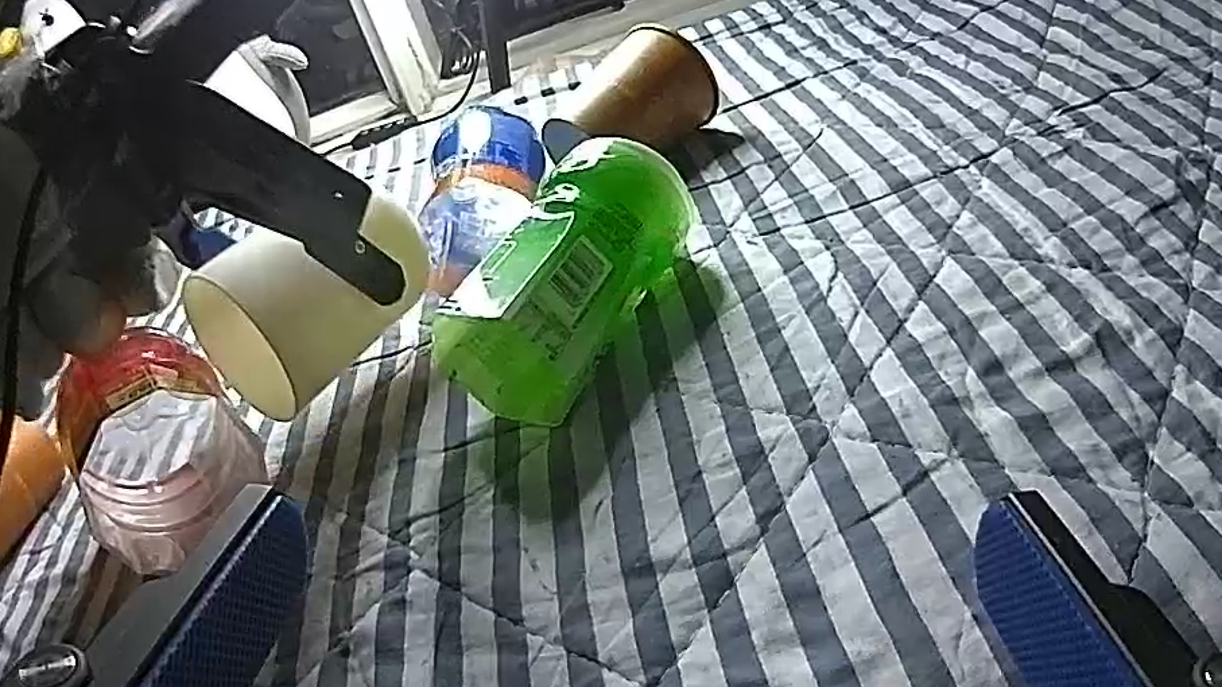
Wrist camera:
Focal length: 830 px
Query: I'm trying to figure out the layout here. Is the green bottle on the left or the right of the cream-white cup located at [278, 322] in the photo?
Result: right
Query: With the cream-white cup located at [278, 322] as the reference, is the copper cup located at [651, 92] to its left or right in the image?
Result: right
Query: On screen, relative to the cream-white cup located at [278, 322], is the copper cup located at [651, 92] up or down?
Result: up
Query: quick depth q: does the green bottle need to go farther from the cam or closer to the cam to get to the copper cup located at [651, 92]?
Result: farther
